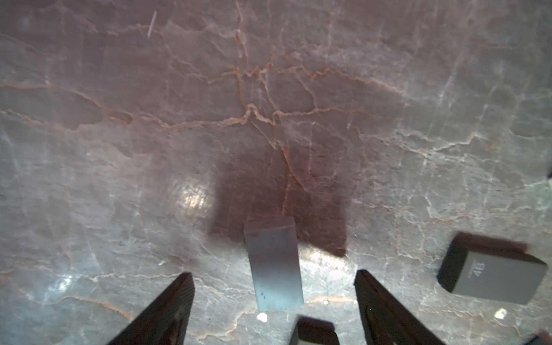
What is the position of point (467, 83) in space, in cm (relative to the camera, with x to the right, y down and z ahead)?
(8.6, -3.7, 8.6)

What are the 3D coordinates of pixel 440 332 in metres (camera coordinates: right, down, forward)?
(0.102, 0.093, 0.119)

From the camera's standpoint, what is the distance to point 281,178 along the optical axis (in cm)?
9.6

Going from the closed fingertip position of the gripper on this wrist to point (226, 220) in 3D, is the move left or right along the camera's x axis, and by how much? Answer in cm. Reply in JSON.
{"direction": "left", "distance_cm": 2.5}

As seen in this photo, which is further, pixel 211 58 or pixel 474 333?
pixel 474 333

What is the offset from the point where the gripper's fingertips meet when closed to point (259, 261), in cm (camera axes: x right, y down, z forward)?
(-0.7, -0.9, -0.1)

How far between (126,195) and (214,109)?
6.1cm

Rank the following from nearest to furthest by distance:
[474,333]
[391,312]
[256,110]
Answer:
[391,312], [256,110], [474,333]

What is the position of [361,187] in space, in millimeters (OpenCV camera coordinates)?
(44, 8, 97)

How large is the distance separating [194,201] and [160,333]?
49mm

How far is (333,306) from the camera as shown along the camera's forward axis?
114 mm

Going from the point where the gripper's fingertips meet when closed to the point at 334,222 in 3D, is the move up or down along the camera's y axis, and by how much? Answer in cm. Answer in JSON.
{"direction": "up", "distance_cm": 2.5}

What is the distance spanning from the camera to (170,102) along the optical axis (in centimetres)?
8.7

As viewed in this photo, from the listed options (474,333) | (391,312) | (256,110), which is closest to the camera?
(391,312)

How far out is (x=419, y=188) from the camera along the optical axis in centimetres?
9.7

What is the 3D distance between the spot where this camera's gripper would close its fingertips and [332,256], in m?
0.034

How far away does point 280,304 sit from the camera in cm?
10.1

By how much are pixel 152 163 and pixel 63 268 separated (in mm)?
79

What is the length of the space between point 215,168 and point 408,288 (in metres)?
0.125

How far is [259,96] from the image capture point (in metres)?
0.087

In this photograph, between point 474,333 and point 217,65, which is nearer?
point 217,65

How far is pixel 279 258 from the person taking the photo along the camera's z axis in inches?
3.72

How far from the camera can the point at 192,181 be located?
0.096 m

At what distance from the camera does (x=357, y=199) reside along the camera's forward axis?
9.9cm

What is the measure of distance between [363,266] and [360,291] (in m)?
0.020

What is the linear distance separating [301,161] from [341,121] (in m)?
0.025

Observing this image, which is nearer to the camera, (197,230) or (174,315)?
(174,315)
